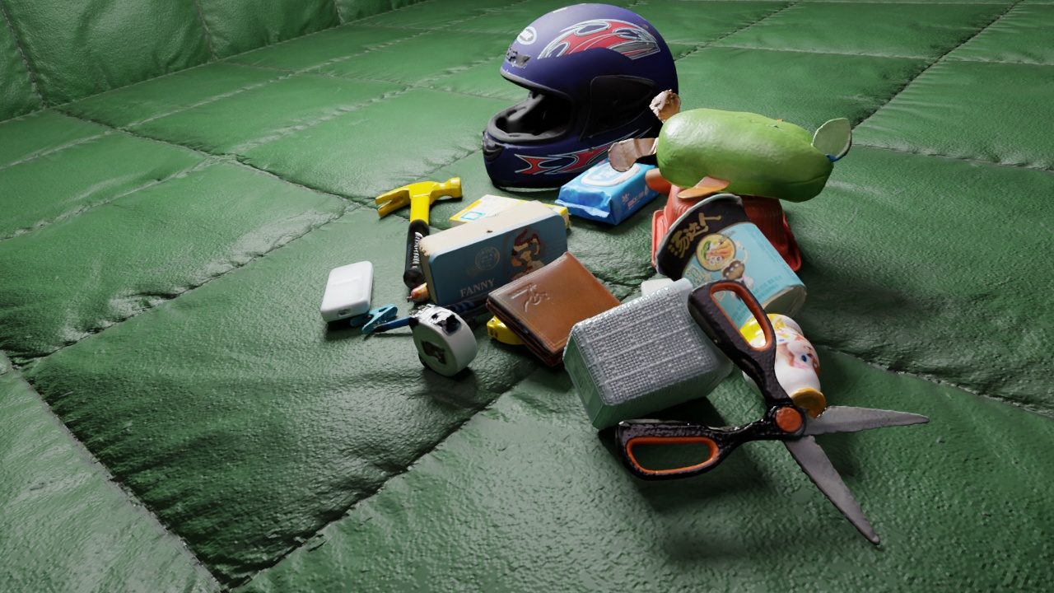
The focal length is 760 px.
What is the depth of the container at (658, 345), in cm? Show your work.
Endpoints: (590, 423), (731, 361)
Real size: about 13.1 cm
Size in the image = sqrt((731 - 590)^2 + (423 - 361)^2) = 154 px
Depth = focal length * real size / size in the image = 760 * 13.1 / 154 = 64.6 cm
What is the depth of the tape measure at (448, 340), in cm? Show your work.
Endpoints: (443, 307), (444, 376)
Real size: about 6.8 cm
Size in the image = sqrt((444 - 443)^2 + (376 - 307)^2) = 69 px
Depth = focal length * real size / size in the image = 760 * 6.8 / 69 = 74.9 cm
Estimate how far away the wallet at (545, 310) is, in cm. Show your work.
Endpoints: (516, 336), (585, 267)
Real size: about 10.1 cm
Size in the image = sqrt((585 - 516)^2 + (336 - 267)^2) = 98 px
Depth = focal length * real size / size in the image = 760 * 10.1 / 98 = 78.3 cm
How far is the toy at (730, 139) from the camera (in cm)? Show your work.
Endpoints: (611, 145), (828, 179)
Real size: about 24.5 cm
Size in the image = sqrt((828 - 611)^2 + (179 - 145)^2) = 220 px
Depth = focal length * real size / size in the image = 760 * 24.5 / 220 = 84.6 cm
